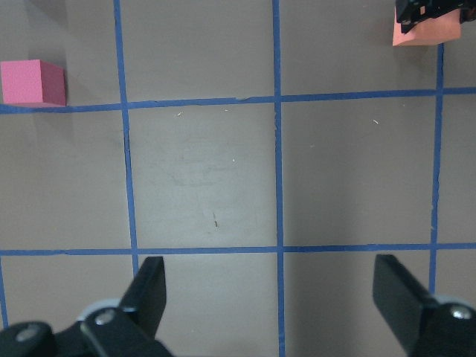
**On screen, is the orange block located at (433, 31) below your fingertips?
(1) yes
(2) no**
(2)

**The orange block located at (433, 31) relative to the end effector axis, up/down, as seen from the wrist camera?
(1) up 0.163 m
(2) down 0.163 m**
(1)

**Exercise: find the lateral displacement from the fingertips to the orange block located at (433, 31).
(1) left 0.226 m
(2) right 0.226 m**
(2)

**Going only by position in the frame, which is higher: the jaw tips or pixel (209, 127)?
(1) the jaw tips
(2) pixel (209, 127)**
(2)

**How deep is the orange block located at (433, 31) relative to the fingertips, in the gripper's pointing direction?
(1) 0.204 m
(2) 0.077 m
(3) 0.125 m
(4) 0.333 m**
(4)

